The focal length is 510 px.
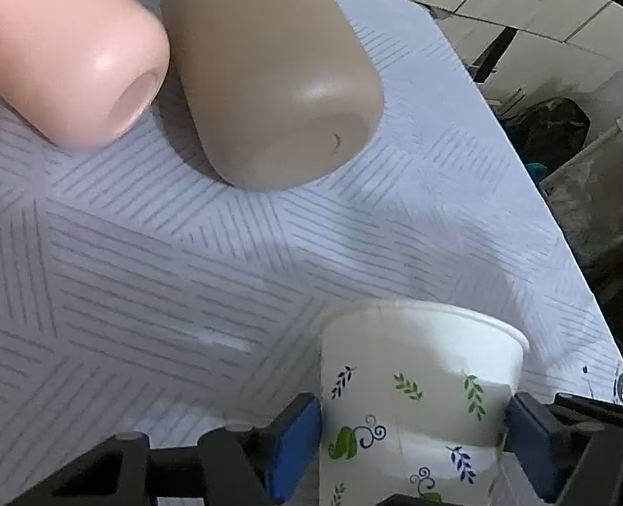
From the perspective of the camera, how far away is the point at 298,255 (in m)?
0.22

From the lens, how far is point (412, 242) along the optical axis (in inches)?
9.89

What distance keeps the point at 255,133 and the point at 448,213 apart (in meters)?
0.14

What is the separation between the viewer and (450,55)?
1.217 ft

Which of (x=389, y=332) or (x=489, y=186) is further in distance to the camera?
(x=489, y=186)

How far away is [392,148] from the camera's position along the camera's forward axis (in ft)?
0.92

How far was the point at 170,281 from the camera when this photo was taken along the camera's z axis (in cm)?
18.7

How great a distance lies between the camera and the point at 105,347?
0.16 m

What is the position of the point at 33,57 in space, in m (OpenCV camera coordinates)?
(-0.102, -0.069, 0.151)

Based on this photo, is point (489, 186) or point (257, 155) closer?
point (257, 155)

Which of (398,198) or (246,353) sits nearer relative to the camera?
(246,353)

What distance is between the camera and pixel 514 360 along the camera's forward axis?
13.6 cm

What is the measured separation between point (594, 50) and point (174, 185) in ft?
3.77

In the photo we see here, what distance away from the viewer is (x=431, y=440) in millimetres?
123

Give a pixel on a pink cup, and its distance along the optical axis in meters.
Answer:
[51,31], 0.148 meters

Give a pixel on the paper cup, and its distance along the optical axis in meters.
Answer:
(414,410), 0.126 meters

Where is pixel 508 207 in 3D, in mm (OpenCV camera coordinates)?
(126, -31, 307)

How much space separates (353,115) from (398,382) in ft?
0.34

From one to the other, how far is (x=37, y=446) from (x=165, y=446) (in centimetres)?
4.5

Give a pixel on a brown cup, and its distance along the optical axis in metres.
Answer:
[268,51], 0.169 metres
